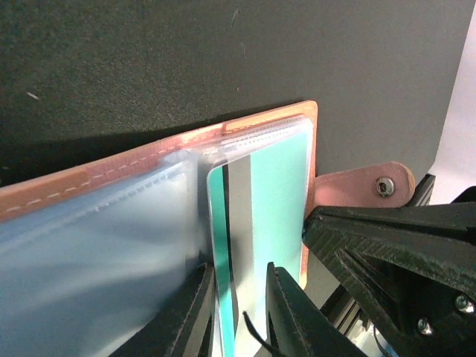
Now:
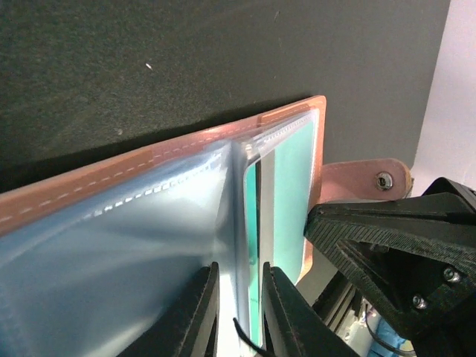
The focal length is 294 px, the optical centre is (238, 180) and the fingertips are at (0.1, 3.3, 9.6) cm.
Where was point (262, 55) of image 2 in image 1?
[218, 64]
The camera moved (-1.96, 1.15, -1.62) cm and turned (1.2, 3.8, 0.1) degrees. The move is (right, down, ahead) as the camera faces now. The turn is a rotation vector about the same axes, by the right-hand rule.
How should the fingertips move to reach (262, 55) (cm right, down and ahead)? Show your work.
Match in image 1: (218, 64)
Lens distortion: small
Without the rotation = (218, 64) rotated by (-1.2, -3.8, -0.1) degrees = (198, 70)
Parallax in x = 198 − 262 = -64 px
Pixels from centre = 198 − 238 = -40 px
Depth = (focal length × move right − pixels from centre × move ahead) ÷ parallax = (294 × (-1.96) − (-40) × (-1.62)) ÷ (-64) = (-576.24 − 64.8) ÷ (-64) = -641.04 ÷ (-64) = 10.0 cm
Right of the camera = (x − centre x) × depth ÷ focal length = (262 − 238) × 10.0 ÷ 294 = 0.8 cm
Down from the camera = (y − centre y) × depth ÷ focal length = (55 − 180) × 10.0 ÷ 294 = -4.3 cm
Offset = (right, down, depth) − fingertips = (0.8, -4.3, 10.0) − (0.1, 3.3, 9.6) = (0.7, -7.6, 0.4) cm
Between the fingers? no
